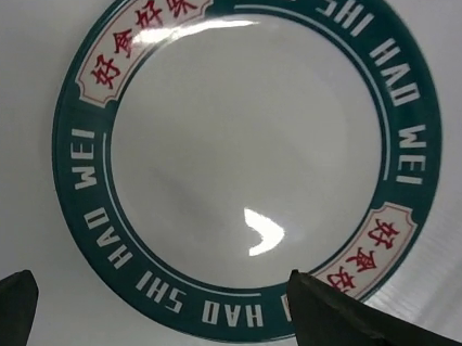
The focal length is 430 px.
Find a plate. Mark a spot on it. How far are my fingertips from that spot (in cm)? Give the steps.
Where the fingertips would meet: at (159, 280), depth ≈ 14.9 cm
Plate: at (247, 126), depth ≈ 20.6 cm
Forward = object depth − fingertip depth = 20.6 − 14.9 = 5.7 cm
Right of the fingertips ≈ 4.0 cm
Down from the fingertips ≈ -6.7 cm
Total distance = √(forward² + right² + down²) = √(5.7² + 4.0² + (-6.7)²) = 9.7 cm
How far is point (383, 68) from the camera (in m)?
0.20
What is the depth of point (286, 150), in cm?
20.7
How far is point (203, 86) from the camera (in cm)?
20.3
